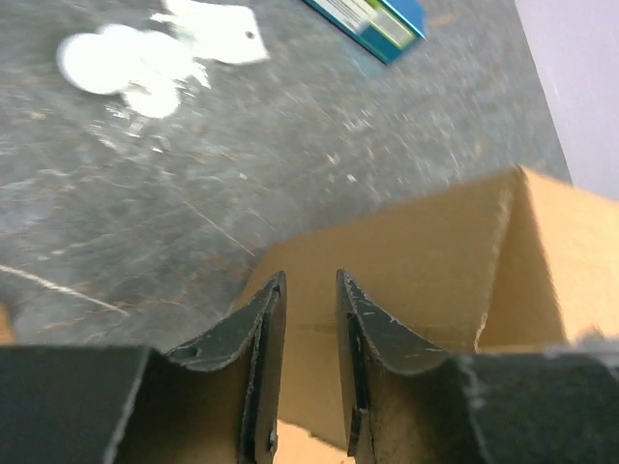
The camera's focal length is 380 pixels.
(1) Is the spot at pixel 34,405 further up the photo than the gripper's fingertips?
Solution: no
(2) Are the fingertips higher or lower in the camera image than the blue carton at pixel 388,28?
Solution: lower
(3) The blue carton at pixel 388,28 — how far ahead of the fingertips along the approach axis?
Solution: 304 mm
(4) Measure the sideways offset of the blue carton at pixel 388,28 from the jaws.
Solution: 74 mm right
